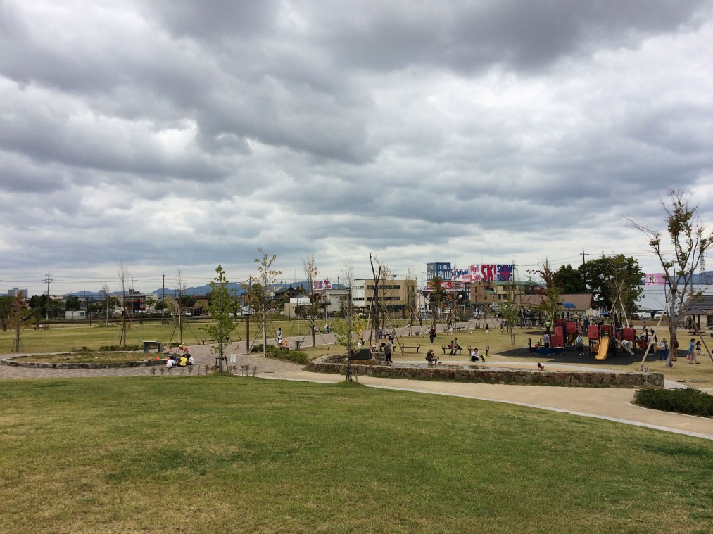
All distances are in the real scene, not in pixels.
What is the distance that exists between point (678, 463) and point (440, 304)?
5409 centimetres

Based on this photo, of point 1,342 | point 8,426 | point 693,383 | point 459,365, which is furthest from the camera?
point 1,342

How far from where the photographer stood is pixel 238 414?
10.5 metres

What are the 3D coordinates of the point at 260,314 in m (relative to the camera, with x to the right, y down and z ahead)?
(-6.75, 3.33, 33.73)

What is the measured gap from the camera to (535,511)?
20.5 ft

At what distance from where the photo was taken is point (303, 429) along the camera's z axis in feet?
30.9

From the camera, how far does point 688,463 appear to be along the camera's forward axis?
863cm

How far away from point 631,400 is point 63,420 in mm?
16567

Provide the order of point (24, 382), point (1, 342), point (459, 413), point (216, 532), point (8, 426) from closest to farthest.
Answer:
point (216, 532) < point (8, 426) < point (459, 413) < point (24, 382) < point (1, 342)

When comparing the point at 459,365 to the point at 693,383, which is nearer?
the point at 693,383

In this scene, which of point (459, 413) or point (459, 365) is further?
point (459, 365)

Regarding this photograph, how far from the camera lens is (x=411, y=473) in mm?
7285

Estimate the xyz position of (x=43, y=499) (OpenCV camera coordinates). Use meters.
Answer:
(-3.69, 2.75, 5.68)

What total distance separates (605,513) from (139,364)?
23.5 meters

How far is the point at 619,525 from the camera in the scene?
19.5 feet

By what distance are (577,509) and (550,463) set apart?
1.90 meters

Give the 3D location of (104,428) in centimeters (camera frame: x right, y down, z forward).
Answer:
(-454, 292, 868)

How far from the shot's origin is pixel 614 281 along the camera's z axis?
48.5 metres

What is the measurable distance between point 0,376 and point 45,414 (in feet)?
43.8

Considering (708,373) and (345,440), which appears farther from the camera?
(708,373)

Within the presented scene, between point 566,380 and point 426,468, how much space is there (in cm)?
1525

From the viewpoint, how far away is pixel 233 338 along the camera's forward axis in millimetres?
45837

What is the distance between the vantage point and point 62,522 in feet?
17.0
